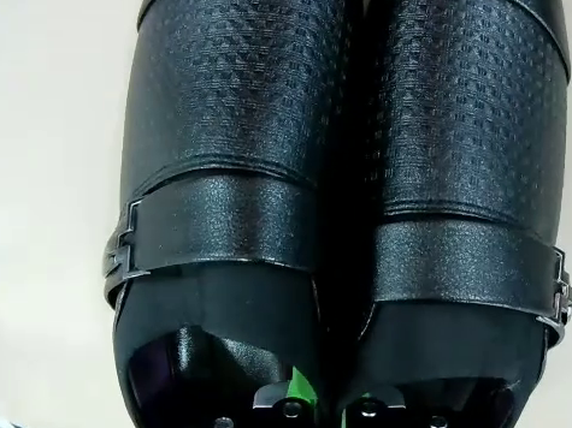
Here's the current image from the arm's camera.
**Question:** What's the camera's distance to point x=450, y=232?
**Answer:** Roughly 4.1 inches

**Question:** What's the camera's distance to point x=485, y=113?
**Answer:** Roughly 4.6 inches

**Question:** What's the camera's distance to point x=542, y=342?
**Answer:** Roughly 4.1 inches

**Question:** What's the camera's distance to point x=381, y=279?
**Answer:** Roughly 4.3 inches

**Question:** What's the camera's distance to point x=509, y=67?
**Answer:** Roughly 4.6 inches

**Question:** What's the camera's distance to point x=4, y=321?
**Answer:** Roughly 9.1 inches

